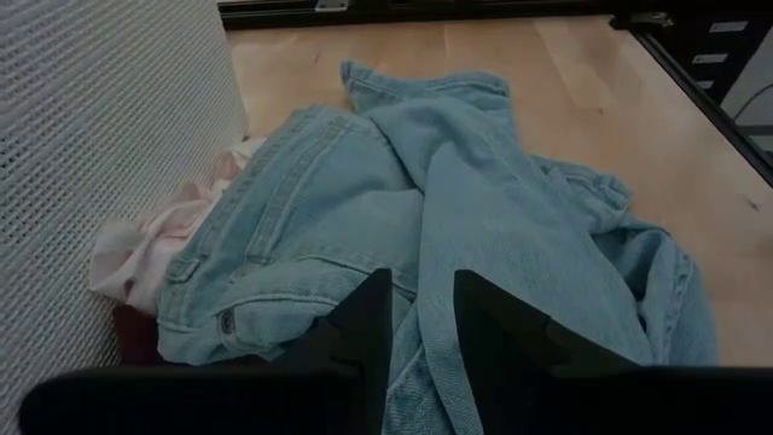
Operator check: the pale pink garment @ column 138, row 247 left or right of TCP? Should be left.
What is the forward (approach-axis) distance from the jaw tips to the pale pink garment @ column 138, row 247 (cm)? Estimated 9.7 cm.
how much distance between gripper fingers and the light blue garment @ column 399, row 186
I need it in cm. roughly 14.4 cm
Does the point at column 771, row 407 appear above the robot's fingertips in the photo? No.
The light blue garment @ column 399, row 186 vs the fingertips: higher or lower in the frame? In the frame, the light blue garment @ column 399, row 186 appears higher than the fingertips.
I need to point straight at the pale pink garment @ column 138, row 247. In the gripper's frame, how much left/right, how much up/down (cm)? You'd move 14.7 cm left and 2.9 cm down.
